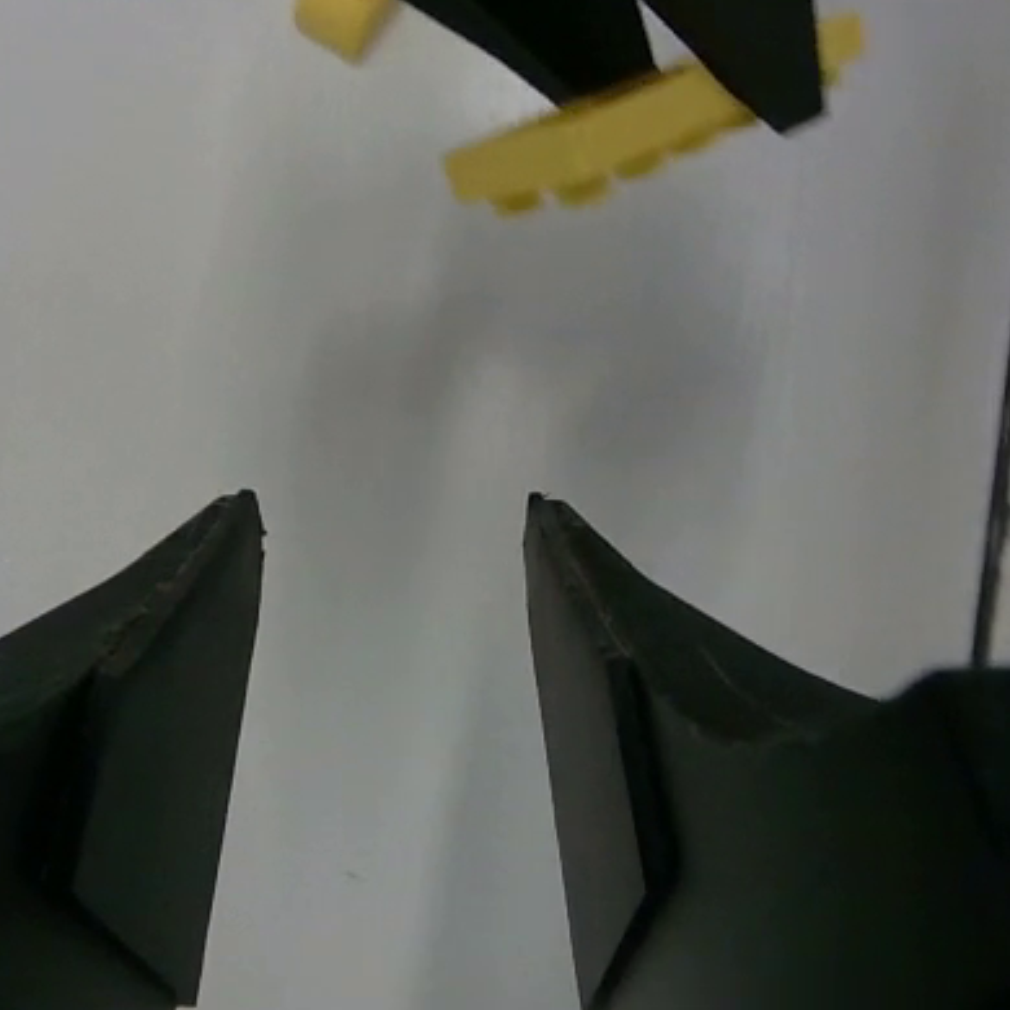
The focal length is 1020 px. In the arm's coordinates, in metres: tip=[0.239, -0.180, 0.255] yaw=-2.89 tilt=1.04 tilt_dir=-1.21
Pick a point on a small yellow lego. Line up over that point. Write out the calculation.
Small yellow lego: pixel (340, 9)
Where the gripper would land: (539, 543)
Offset right in the image ≈ -0.073 m
Offset up in the image ≈ 0.216 m
Image right, in the arm's axes = (cos(yaw), sin(yaw)) = (cos(-2.89), sin(-2.89)) = (-0.969, -0.249)
Image up, in the arm's axes = (-sin(yaw), cos(yaw)) = (0.249, -0.969)
Move = offset right * image right + offset up * image up = -0.073 * (-0.969, -0.249) + 0.216 * (0.249, -0.969) = (0.125, -0.191) m
Goal = tip + move = (0.239, -0.180) + (0.125, -0.191) = (0.364, -0.371) m
Length of the move = sqrt(0.125^2 + (-0.191)^2) = 0.228 m
Already lined up (within 0.02 m)? 0.228 >= 0.02, so no
